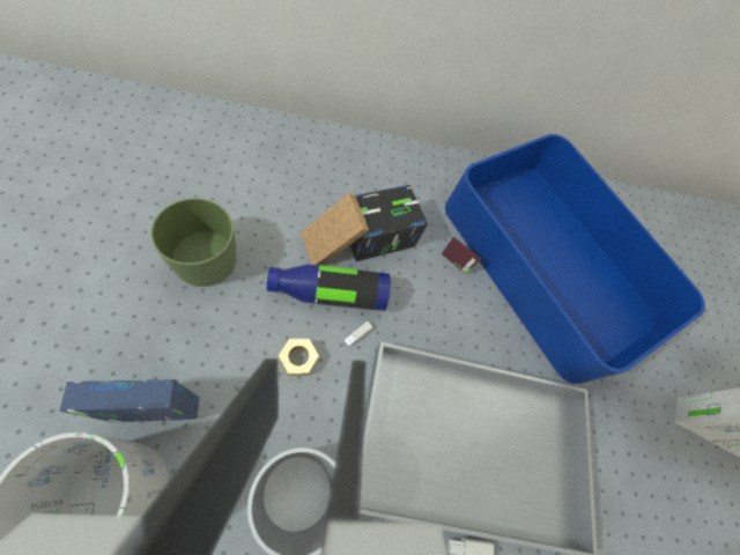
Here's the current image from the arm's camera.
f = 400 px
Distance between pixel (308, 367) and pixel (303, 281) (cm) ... 9.8 cm
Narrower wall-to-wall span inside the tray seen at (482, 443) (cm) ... 16.8 cm
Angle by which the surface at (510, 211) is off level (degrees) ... 0°
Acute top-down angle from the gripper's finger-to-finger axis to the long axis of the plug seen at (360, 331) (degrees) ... 43°
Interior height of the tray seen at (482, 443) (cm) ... 2.7 cm
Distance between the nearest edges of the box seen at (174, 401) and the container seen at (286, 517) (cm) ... 9.2 cm
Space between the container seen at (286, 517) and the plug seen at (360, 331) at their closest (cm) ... 12.8 cm
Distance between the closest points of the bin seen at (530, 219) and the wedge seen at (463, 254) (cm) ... 1.7 cm
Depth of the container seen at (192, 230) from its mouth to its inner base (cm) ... 6.6 cm
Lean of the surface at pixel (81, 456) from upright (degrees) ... 2°
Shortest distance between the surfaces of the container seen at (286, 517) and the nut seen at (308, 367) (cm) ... 8.3 cm
